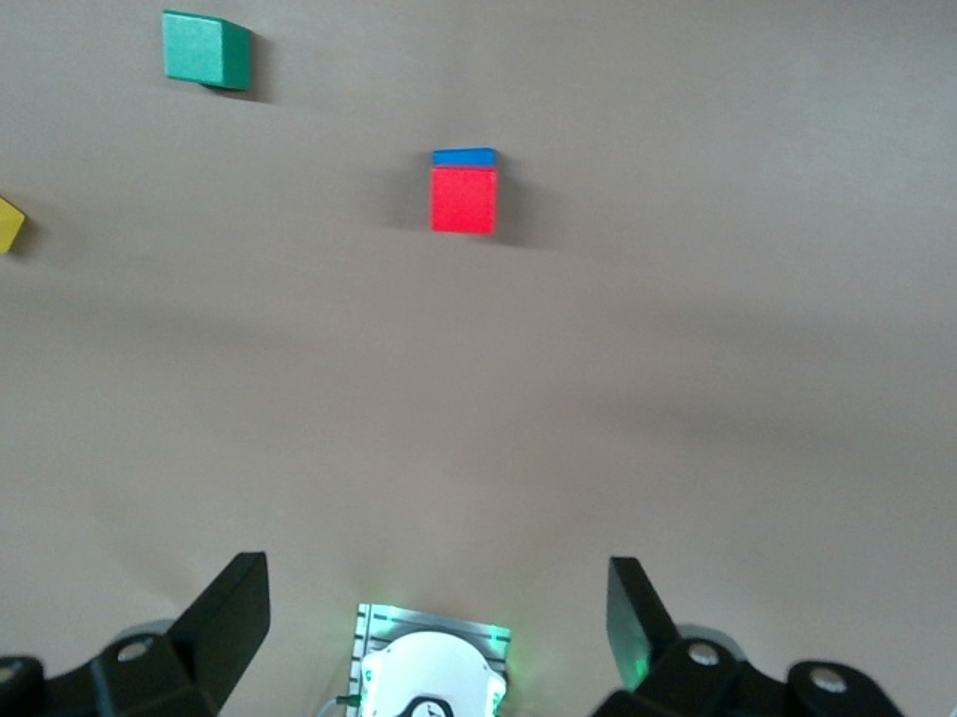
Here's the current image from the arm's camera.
Operator: what's the real distance the red block located at (464, 190) to the blue block located at (470, 156)
Measure in cm. A rough figure will do. Spell it out.
Robot: six centimetres
Operator: the red block located at (464, 190) how wide
Measure in cm. A rough figure will do. Spell it out.
Robot: five centimetres
